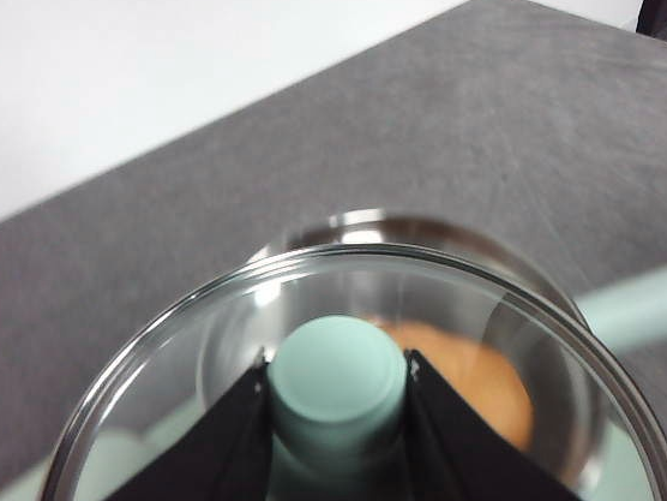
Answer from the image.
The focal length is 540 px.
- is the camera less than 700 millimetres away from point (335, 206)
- yes
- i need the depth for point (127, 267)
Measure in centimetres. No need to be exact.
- 46 centimetres
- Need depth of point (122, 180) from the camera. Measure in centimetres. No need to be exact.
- 55 centimetres
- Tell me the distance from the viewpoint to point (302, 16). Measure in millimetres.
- 633 millimetres
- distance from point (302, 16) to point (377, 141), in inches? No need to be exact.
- 7 inches
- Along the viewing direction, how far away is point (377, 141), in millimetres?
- 579 millimetres
